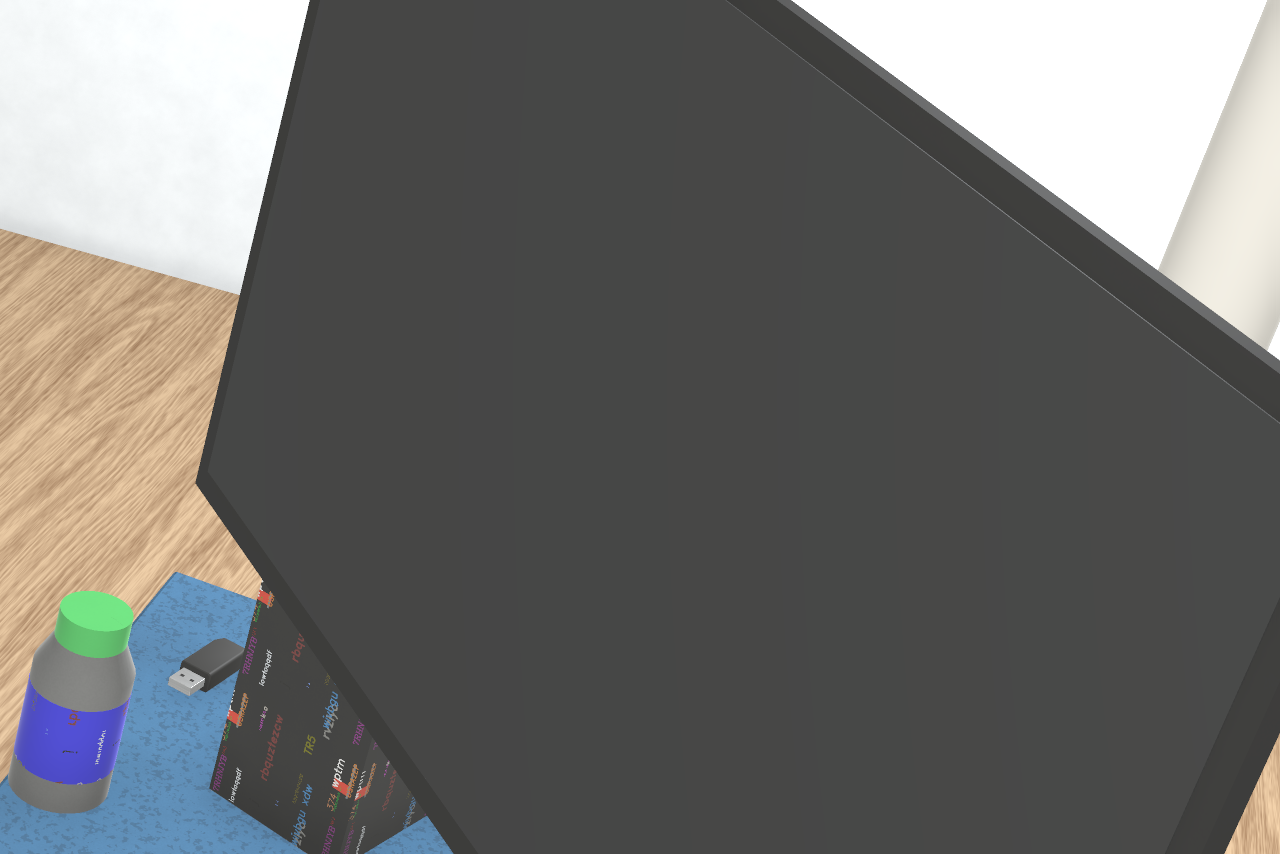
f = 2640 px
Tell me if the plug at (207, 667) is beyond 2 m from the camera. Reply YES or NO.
NO
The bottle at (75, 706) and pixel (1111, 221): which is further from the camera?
pixel (1111, 221)
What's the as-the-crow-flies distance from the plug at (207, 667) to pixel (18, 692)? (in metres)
1.562
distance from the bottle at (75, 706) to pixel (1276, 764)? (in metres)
2.486
